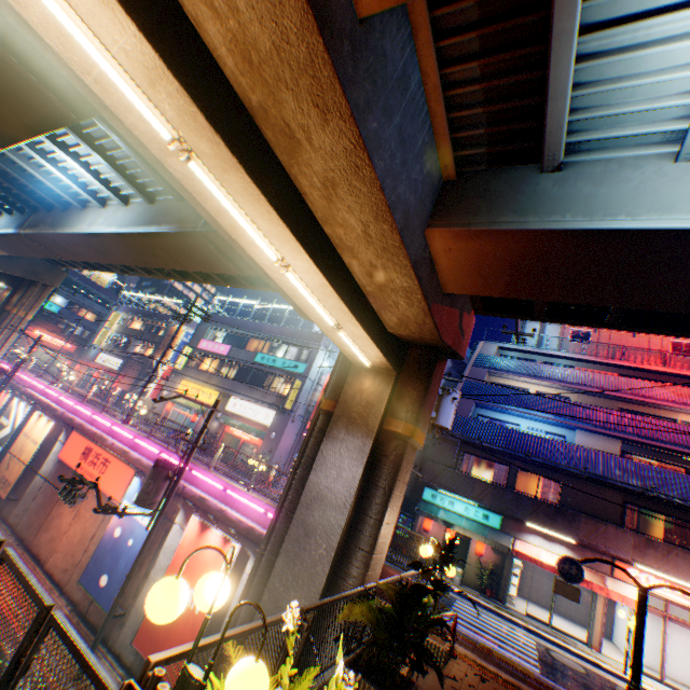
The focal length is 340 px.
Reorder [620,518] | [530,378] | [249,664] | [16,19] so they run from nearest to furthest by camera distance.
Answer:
[249,664] < [16,19] < [620,518] < [530,378]

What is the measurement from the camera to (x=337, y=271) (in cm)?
684

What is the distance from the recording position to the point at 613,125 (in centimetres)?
529

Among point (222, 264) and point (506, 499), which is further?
point (506, 499)

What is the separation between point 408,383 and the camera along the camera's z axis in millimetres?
10359

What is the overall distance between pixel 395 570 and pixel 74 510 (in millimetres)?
16241

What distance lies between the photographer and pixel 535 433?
20219 millimetres

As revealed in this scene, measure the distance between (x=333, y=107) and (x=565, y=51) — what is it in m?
3.15

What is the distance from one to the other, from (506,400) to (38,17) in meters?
24.6

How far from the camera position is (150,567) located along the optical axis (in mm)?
13906

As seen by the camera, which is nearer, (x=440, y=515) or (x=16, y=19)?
(x=16, y=19)

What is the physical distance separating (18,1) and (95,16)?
0.96m

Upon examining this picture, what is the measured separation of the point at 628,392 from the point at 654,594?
11.0m

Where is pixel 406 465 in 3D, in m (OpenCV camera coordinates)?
(1.81, 3.51, 10.09)

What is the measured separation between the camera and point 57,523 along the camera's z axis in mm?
17172

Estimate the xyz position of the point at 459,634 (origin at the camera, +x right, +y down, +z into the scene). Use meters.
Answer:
(3.57, 9.01, 10.73)

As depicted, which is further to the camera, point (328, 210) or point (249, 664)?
point (328, 210)

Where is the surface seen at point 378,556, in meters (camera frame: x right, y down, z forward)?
(0.92, 5.71, 9.30)

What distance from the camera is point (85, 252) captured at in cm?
1608

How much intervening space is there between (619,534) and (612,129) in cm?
1823

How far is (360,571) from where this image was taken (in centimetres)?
873

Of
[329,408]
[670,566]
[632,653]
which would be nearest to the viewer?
[632,653]

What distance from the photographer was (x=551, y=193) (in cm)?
574
